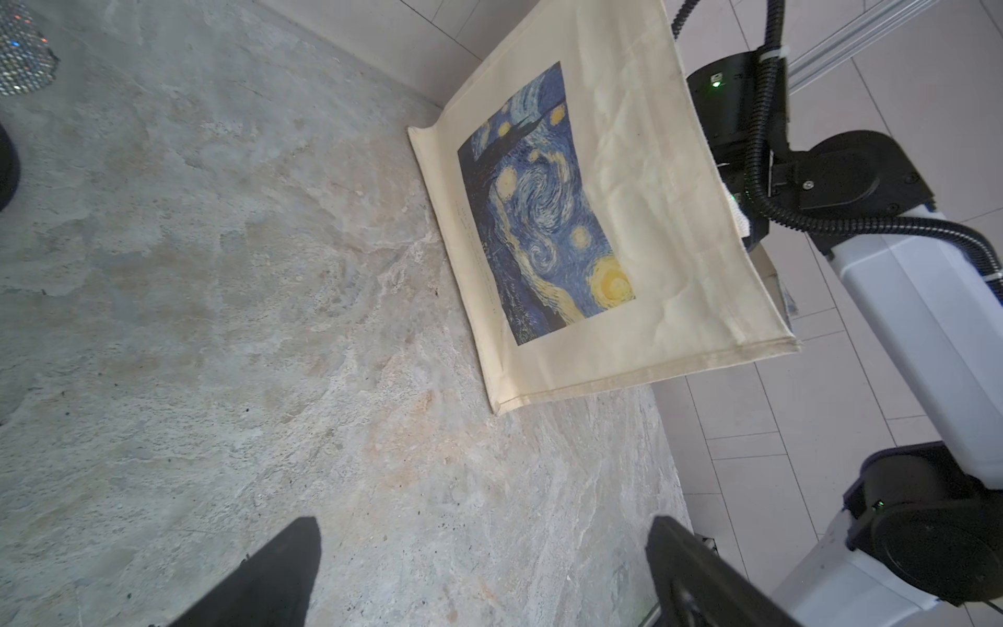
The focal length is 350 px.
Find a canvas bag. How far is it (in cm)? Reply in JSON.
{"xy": [652, 272], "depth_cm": 26.7}
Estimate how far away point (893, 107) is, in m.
0.532
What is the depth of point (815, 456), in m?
0.583
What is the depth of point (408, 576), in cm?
29.0
